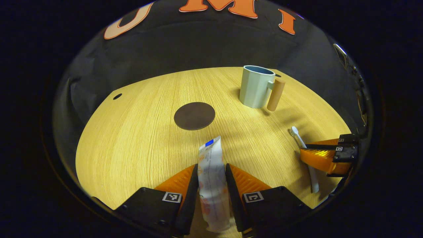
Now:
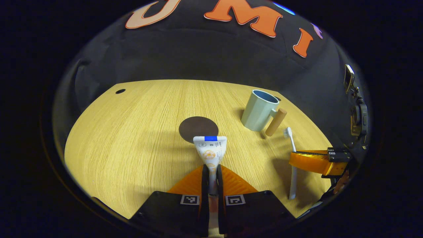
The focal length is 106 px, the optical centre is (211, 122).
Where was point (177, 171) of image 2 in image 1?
[175, 161]
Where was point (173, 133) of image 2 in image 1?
[169, 123]
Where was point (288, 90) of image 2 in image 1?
[286, 67]
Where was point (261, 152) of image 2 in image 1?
[266, 129]
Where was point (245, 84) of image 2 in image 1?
[240, 66]
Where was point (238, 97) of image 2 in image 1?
[235, 77]
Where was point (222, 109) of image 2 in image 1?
[218, 92]
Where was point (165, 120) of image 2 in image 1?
[160, 112]
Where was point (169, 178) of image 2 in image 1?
[167, 170]
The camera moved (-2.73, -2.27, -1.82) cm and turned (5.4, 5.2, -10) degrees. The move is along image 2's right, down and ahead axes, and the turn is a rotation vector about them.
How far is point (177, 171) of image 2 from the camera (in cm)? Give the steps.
Match in image 1: (175, 161)
Lens distortion: too large to triangulate
Depth ≈ 16.0 cm
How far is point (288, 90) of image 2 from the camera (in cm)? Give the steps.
Match in image 1: (286, 67)
Lens distortion: too large to triangulate
Depth ≈ 56.6 cm
